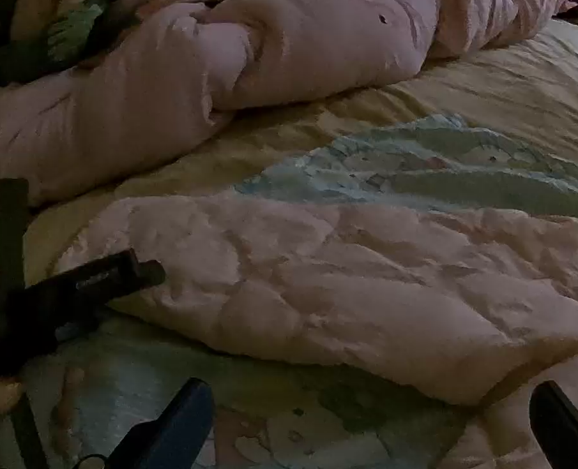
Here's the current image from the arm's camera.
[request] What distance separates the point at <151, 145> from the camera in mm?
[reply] 525 mm
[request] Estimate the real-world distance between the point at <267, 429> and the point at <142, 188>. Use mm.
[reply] 398 mm
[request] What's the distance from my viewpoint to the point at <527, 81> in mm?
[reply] 581 mm
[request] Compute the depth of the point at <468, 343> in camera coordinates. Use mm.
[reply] 185 mm
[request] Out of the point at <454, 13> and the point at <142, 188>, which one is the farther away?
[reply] the point at <454, 13>
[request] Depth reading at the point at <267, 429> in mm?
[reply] 211 mm
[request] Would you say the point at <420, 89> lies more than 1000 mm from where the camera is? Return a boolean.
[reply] false
